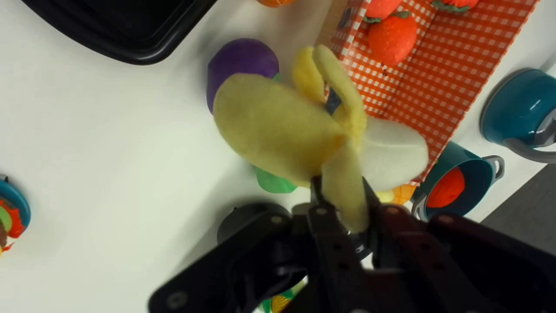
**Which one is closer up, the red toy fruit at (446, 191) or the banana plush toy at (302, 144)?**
The banana plush toy

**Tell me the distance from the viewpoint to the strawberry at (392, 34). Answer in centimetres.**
About 32.0 cm

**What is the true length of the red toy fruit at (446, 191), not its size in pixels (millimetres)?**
About 66 mm

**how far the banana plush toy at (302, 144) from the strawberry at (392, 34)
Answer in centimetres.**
About 22.5 cm

